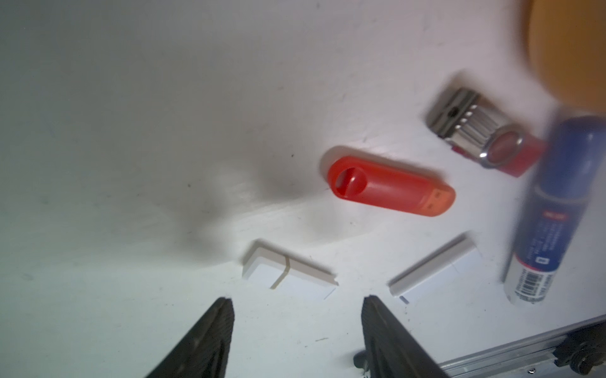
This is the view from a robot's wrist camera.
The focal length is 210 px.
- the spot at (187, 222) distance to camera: 3.7 inches
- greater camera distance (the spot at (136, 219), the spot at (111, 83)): The spot at (136, 219)
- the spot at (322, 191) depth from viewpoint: 3.8 inches
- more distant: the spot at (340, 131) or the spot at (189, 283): The spot at (189, 283)
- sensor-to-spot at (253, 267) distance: 4.1 inches
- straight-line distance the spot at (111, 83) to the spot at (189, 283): 3.6 inches
